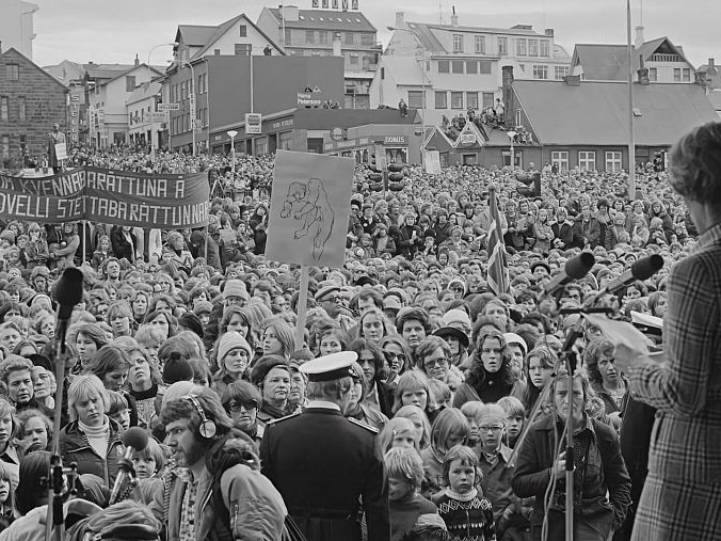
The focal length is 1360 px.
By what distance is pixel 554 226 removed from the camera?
27700 millimetres

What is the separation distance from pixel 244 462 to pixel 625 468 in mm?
2017

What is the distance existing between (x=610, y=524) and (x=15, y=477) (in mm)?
2848

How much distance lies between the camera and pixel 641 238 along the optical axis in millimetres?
26556

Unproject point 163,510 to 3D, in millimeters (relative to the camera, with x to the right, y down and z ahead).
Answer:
(-829, 1012, 5783)

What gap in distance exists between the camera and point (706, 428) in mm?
3657

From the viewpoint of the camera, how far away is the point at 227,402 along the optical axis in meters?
6.74

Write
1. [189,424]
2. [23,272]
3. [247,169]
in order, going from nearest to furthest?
[189,424] < [23,272] < [247,169]

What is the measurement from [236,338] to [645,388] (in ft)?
18.9

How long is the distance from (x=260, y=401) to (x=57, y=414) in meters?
3.11

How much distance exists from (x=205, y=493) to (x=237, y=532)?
9.6 inches

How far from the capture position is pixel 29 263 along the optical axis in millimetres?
22151

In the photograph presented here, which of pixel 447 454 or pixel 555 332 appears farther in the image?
pixel 555 332

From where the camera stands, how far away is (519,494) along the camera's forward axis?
6.38 m

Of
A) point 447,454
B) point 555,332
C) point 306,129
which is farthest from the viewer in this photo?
point 306,129

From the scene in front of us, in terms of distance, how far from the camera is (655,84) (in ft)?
247

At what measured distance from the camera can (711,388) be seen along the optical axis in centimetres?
364

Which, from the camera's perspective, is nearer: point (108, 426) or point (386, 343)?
point (108, 426)

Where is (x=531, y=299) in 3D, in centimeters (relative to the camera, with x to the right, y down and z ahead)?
(184, 31, 1460)

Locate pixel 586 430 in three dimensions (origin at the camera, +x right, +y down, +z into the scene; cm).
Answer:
(103, 73, 618)

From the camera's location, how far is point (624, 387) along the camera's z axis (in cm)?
809

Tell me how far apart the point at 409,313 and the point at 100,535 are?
6849 millimetres

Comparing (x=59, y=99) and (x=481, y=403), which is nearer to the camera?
(x=481, y=403)
